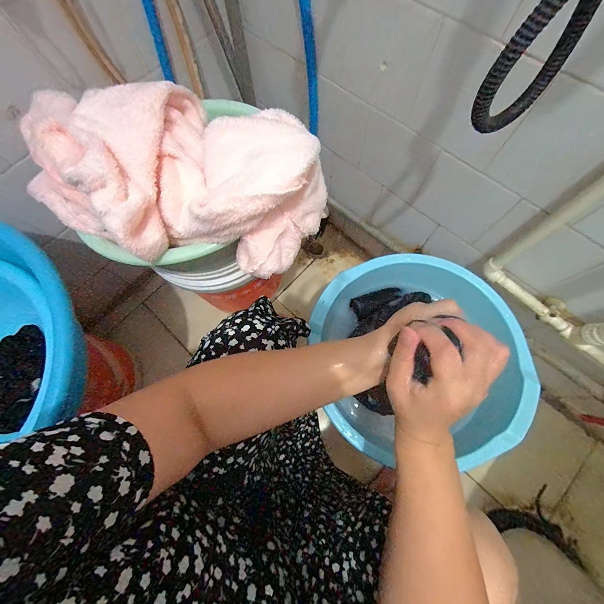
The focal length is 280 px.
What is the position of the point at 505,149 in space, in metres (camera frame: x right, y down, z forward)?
(0.293, -0.219, 0.397)

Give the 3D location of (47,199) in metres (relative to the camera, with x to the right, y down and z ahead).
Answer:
(-0.367, -0.148, 0.399)

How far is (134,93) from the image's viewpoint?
0.344m

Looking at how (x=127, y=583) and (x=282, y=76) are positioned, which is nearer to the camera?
(x=127, y=583)

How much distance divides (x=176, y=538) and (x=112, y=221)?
1.030 ft

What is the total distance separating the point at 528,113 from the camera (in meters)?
0.351

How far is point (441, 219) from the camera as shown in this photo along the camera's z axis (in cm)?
58.2

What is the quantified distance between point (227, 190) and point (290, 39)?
0.472 meters

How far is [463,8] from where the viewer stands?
0.326 metres

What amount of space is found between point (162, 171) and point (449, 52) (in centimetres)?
40.7

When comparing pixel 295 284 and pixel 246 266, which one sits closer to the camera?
pixel 246 266

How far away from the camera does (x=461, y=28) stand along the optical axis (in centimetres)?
34.0

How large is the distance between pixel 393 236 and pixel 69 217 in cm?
64.1

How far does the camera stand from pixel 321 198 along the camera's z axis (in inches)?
16.69

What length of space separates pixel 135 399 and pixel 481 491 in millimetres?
861

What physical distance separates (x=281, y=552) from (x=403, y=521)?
16.9 centimetres

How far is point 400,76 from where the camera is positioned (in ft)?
1.405

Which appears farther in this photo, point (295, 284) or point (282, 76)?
point (295, 284)

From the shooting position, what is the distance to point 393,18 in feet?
1.248

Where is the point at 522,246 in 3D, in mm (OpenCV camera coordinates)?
(373, -94, 467)

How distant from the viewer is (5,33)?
0.384 m

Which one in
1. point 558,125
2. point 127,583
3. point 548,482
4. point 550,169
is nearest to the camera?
point 127,583

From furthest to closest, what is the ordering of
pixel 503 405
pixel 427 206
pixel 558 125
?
pixel 427 206 → pixel 503 405 → pixel 558 125
